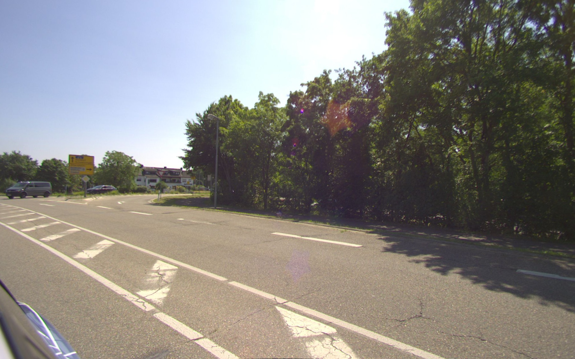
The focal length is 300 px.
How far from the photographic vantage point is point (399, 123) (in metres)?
12.2

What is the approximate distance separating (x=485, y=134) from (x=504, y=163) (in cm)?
148

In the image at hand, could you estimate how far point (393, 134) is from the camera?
1234cm

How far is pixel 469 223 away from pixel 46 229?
15.9 m

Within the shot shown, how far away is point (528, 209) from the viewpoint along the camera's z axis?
40.3 feet

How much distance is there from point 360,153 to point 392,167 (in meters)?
2.26

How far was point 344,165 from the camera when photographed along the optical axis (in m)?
20.4

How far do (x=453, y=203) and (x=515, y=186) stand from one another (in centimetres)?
215

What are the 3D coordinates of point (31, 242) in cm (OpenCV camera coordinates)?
(-668, 165, 796)

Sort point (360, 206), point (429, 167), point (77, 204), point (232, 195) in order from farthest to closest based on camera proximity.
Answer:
point (232, 195) → point (77, 204) → point (360, 206) → point (429, 167)

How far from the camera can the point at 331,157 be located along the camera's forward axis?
18.6 metres

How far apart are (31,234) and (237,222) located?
254 inches

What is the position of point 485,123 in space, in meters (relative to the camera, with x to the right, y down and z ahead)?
(8.13, -2.17, 12.03)

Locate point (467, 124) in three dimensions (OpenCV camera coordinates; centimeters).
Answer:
(695, -200, 1127)

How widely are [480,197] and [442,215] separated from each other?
7.92ft

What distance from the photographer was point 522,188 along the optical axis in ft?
36.0

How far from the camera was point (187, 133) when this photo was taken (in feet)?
107

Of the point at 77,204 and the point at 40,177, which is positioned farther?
the point at 40,177

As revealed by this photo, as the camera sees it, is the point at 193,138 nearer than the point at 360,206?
No

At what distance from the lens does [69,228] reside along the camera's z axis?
10588mm

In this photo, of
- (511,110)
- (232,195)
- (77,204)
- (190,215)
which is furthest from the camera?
(232,195)

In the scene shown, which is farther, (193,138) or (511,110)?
(193,138)

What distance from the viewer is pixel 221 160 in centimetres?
3205
